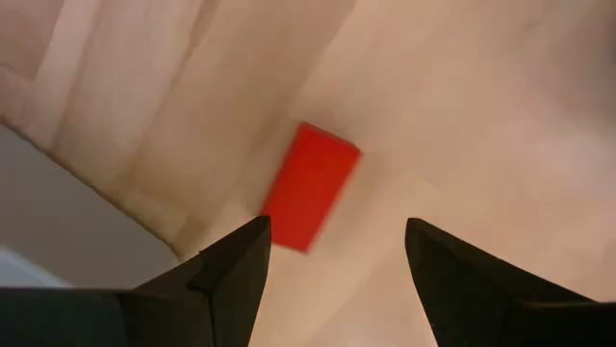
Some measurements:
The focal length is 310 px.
Query: Estimate the left/right move needed to align the gripper with the red block at (321, 158). Use a full sentence.
Result: Seen from the wrist camera, the red block at (321, 158) is offset from the fingertips by 0.2 inches to the left.
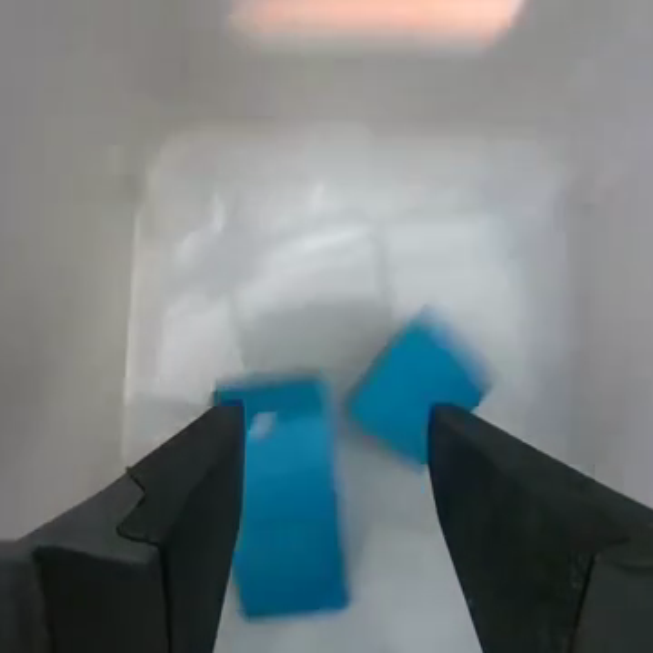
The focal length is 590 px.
Query: Estimate the left/right move needed to align the gripper with the cyan block at (289, 550). Use a full sentence.
Result: Seen from the wrist camera, the cyan block at (289, 550) is offset from the fingertips by 0.3 inches to the left.
